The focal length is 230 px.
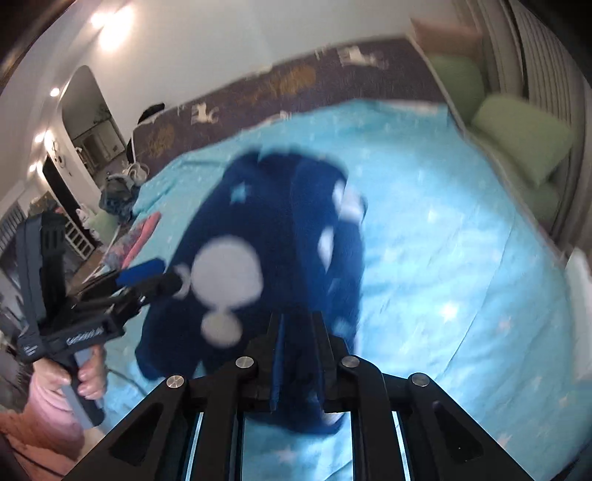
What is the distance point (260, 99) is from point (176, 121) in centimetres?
61.9

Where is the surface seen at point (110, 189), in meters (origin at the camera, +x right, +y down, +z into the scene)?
(-1.149, -0.437, 0.984)

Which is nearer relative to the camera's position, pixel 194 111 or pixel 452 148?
pixel 452 148

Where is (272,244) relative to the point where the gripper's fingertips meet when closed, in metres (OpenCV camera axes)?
(-0.020, -0.048, 0.029)

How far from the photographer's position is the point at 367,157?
0.488 metres

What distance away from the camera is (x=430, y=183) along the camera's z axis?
38.8 centimetres

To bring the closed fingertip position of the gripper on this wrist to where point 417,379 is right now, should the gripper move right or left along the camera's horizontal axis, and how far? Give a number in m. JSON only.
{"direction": "right", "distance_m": 0.037}

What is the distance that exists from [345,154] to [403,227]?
31.3 cm

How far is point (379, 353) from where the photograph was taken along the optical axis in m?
0.185

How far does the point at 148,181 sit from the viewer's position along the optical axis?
116.0 centimetres

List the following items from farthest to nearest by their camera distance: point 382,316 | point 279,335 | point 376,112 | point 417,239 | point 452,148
point 376,112, point 452,148, point 417,239, point 382,316, point 279,335

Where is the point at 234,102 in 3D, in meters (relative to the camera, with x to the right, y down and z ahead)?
(-0.361, -0.886, 1.012)

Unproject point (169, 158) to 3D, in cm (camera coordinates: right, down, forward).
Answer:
(-81.4, -64.5, 115.8)

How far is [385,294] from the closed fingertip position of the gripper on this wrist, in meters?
0.134

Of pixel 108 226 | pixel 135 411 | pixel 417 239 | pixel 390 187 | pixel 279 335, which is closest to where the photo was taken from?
pixel 135 411

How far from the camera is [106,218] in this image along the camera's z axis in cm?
103.5

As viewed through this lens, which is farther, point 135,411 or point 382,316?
point 382,316

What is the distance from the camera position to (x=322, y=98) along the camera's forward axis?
0.841 m

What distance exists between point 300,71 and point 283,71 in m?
0.104

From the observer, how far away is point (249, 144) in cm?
86.6

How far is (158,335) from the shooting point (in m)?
0.148

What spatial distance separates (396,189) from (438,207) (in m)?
0.084

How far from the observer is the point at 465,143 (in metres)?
0.530

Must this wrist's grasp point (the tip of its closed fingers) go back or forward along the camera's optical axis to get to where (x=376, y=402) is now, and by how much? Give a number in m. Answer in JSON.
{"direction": "back", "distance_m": 0.078}

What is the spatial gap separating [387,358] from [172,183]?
124.2 centimetres

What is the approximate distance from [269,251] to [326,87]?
3.485ft

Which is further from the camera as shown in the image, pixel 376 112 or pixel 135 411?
pixel 376 112
